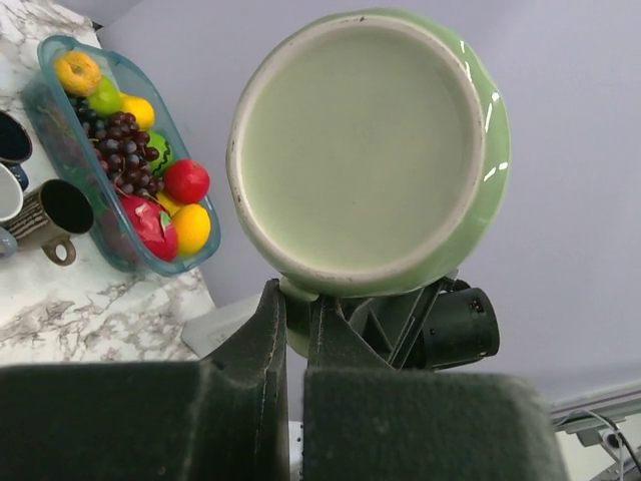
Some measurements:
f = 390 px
camera depth of point <416, 414> (m) ... 0.031
camera depth of point <468, 78> (m) ... 0.095
camera depth of point <161, 146> (m) ... 0.665
camera depth of point <248, 150> (m) ... 0.105
camera depth of point <535, 126> (m) ... 0.662
